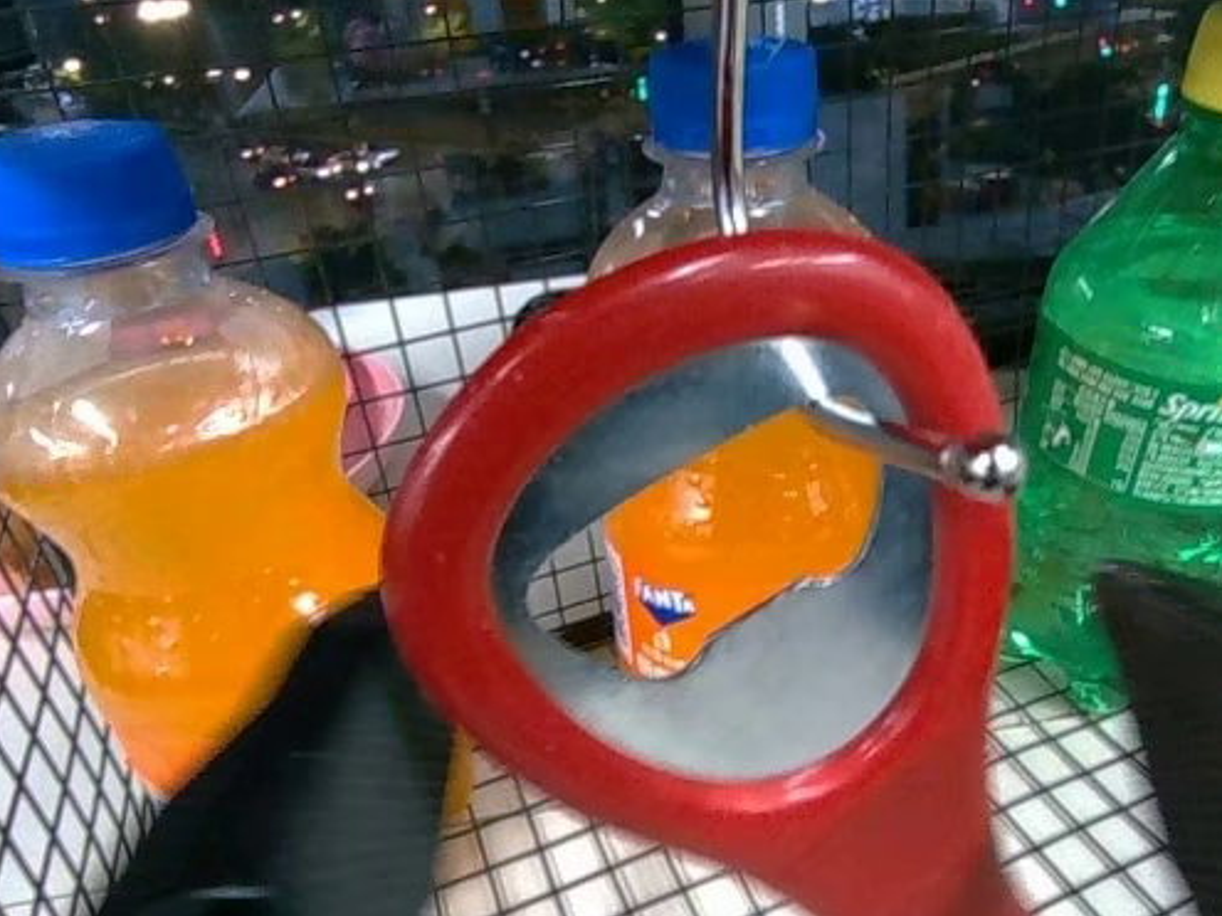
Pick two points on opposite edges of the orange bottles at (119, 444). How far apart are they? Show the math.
Real span ~ 5.8 cm
Edge pixels: (5, 503), (327, 340)
Span in pixels = sqrt((327 - 5)**2 + (503 - 340)**2) = 361 px
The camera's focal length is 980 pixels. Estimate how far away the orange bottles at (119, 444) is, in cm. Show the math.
Depth = focal length * real span / span in pixels = 980 * 5.8 / 361 = 15.7 cm
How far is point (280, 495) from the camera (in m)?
0.171
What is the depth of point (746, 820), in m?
0.083
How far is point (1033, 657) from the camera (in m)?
0.269
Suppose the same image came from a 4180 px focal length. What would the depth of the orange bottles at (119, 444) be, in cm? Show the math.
Depth = focal length * real span / span in pixels = 4180 * 5.8 / 361 = 67.2 cm
